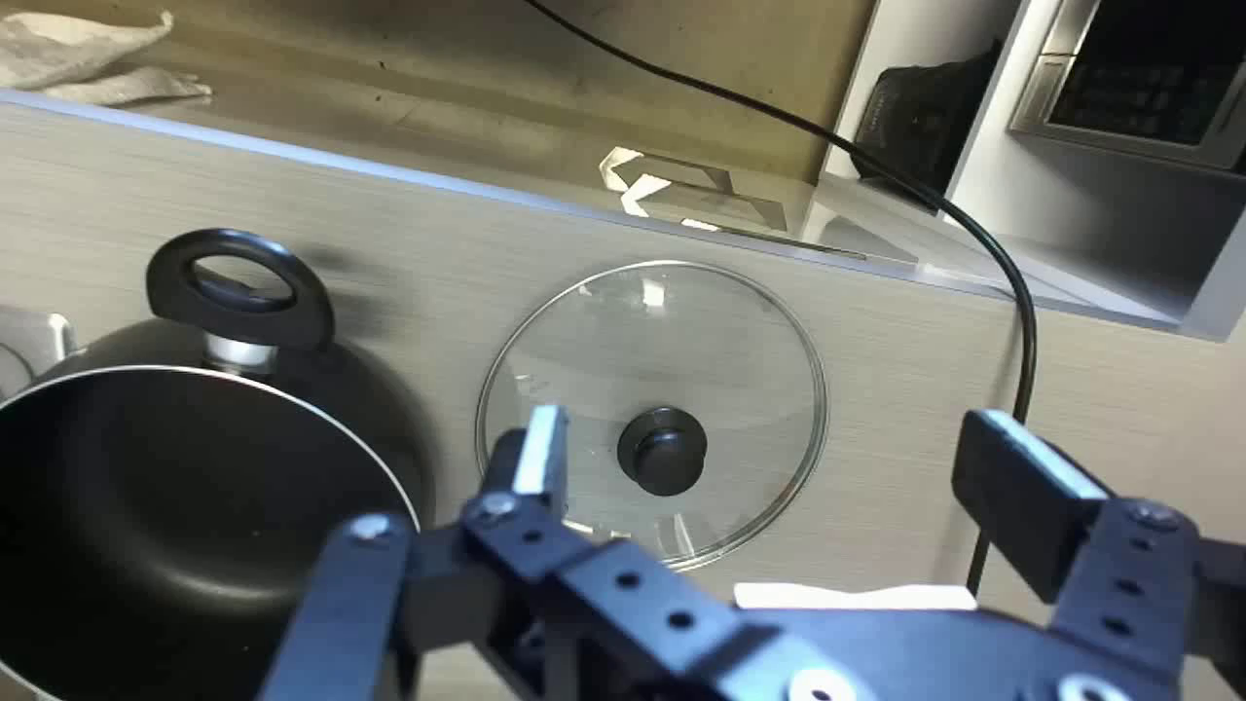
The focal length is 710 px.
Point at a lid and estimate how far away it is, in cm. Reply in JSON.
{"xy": [668, 349], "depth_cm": 48.3}
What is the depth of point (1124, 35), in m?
0.777
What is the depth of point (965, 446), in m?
0.159
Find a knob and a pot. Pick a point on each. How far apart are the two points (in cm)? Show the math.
Knob: pixel (664, 444), depth ≈ 48.0 cm
Pot: pixel (209, 436), depth ≈ 46.8 cm
Difference in the image plane ≈ 29.8 cm
Depth difference = 48.0 - 46.8 = 1.2 cm
Straight-line distance = √(difference in the image plane² + depth difference²) = √(29.8² + 1.2²) = 29.8 cm
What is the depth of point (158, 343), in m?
0.371
